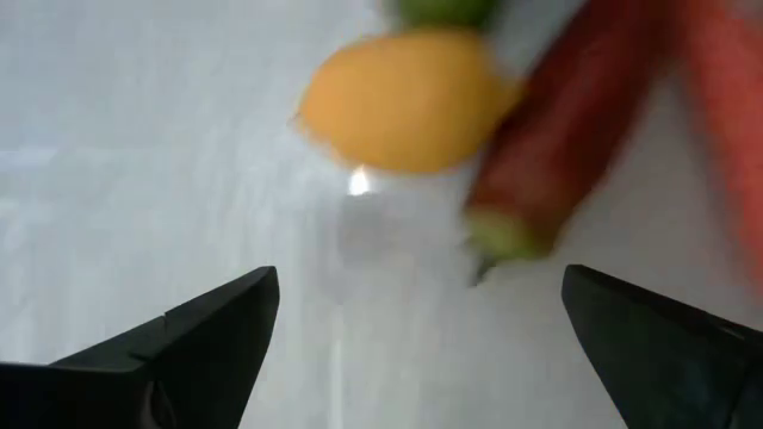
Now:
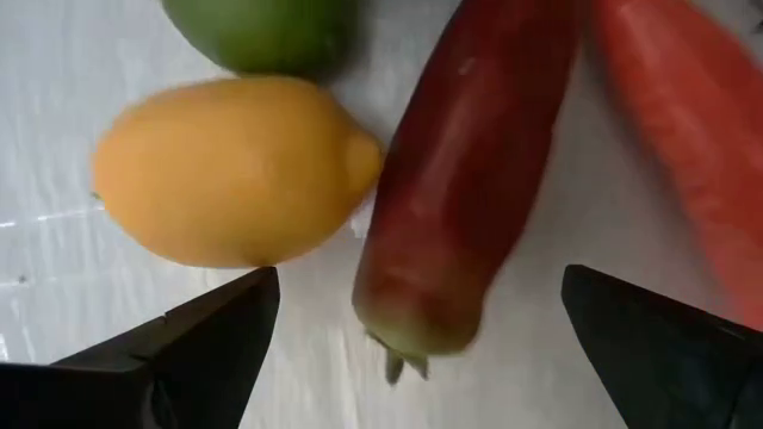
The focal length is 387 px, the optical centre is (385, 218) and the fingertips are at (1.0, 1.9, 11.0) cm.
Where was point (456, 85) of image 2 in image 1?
[576, 61]
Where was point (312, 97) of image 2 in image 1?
[472, 46]
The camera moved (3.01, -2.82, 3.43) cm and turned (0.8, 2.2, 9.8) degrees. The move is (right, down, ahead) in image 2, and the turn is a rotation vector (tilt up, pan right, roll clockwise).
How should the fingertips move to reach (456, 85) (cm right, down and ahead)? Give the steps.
Same point in image 1: (576, 61)
Lens distortion: small
Corrected for the turn = (576, 61) rotated by (-0.8, -2.2, -9.8) degrees = (529, 42)
Parallax in x = 529 - 456 = 73 px
Pixels from centre = 529 - 385 = 144 px
Depth = (focal length · move right - pixels from centre · move ahead) / parallax = (387 · 3.01 - 144 · 3.43) / 73 = (1164.87 - 493.92) / 73 = 670.95 / 73 = 9.2 cm
Right of the camera = (x - centre x) · depth / focal length = (456 - 385) · 9.2 / 387 = 1.7 cm
Down from the camera = (y - centre y) · depth / focal length = (85 - 218) · 9.2 / 387 = -3.2 cm
Offset = (right, down, depth) - fingertips = (1.7, -3.2, 9.2) - (1.0, 1.9, 11.0) = (0.7, -5.1, -1.8) cm
Is that point where the fingertips would close? no
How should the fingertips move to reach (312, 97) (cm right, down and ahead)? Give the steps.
Same point in image 1: (472, 46)
Lens distortion: small
Corrected for the turn = (472, 46) rotated by (-0.8, -2.2, -9.8) degrees = (427, 43)
Parallax in x = 427 - 312 = 115 px
Pixels from centre = 427 - 385 = 42 px
Depth = (focal length · move right - pixels from centre · move ahead) / parallax = (387 · 3.01 - 42 · 3.43) / 115 = (1164.87 - 144.06) / 115 = 1020.81 / 115 = 8.9 cm
Right of the camera = (x - centre x) · depth / focal length = (312 - 385) · 8.9 / 387 = -1.7 cm
Down from the camera = (y - centre y) · depth / focal length = (97 - 218) · 8.9 / 387 = -2.8 cm
Offset = (right, down, depth) - fingertips = (-1.7, -2.8, 8.9) - (1.0, 1.9, 11.0) = (-2.7, -4.7, -2.1) cm
Is that point where the fingertips would close? no
